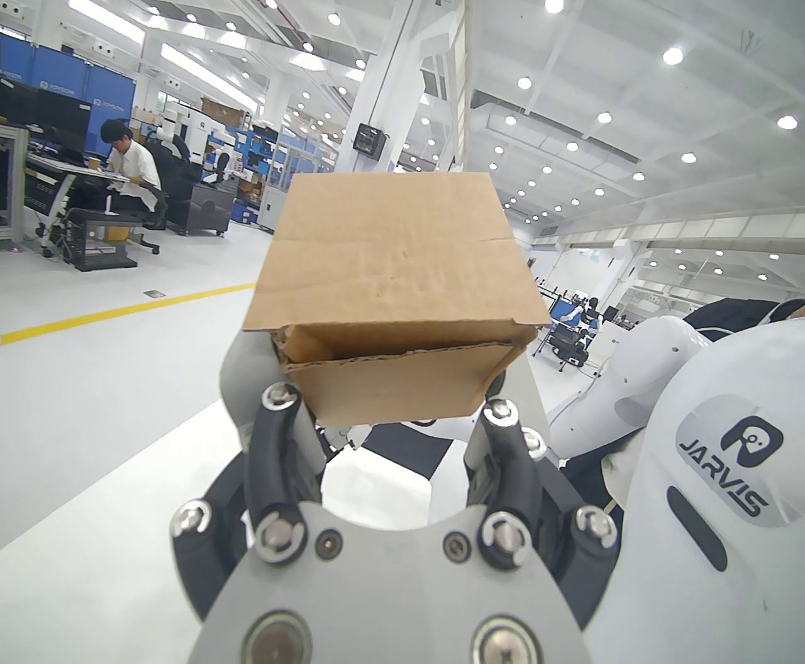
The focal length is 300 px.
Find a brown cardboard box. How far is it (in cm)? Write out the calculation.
Position in the image: (395, 293)
Endpoints: (252, 301), (540, 296)
Size in the image = √((540 − 252)² + (301 − 296)²) = 288 px
Physical size ≈ 8.3 cm
Depth = focal length × physical size / size in the image = 300 × 8.3 / 288 = 8.6 cm
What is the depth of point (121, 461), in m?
1.176
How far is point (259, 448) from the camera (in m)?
0.078
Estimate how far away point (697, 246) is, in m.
5.637
